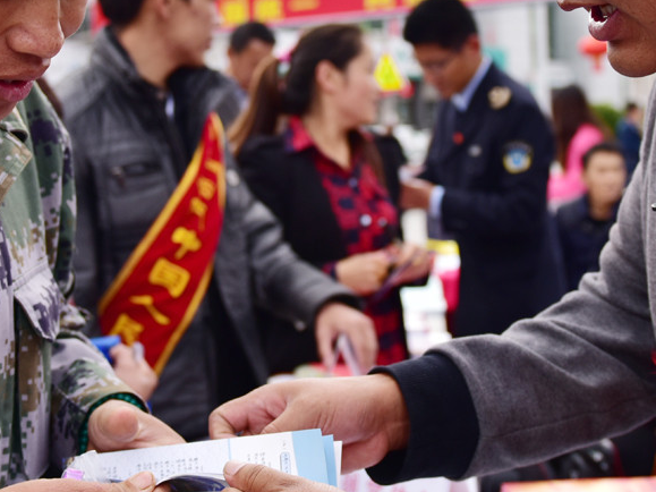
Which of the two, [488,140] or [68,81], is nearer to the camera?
[68,81]

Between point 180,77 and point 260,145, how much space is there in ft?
2.56

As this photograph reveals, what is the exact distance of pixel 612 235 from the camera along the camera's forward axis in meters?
1.82

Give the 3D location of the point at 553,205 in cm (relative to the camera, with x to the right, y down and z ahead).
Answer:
(157, -29, 718)

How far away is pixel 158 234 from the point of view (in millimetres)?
2895

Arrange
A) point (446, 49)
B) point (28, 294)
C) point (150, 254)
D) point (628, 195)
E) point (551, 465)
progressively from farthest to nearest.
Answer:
point (446, 49) > point (551, 465) > point (150, 254) > point (628, 195) > point (28, 294)

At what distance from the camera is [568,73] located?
2540cm

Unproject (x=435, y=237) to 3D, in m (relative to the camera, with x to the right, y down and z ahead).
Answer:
(0.71, -0.06, 6.76)

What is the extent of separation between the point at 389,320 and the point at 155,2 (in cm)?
156

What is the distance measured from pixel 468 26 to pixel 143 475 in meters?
3.97

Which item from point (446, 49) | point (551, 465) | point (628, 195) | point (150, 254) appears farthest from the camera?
point (446, 49)

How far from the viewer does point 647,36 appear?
129 cm

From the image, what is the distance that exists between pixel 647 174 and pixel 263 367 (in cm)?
186

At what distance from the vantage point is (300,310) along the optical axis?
3154 mm

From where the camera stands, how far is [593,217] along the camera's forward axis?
18.6 feet

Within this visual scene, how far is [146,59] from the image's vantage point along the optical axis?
3119 mm

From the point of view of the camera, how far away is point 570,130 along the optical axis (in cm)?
745

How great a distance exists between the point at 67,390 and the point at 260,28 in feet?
16.6

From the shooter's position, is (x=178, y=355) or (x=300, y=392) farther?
(x=178, y=355)

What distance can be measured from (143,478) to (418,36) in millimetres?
3947

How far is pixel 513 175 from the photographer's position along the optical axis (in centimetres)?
464

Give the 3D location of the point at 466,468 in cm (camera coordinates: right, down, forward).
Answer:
(22, 35, 165)
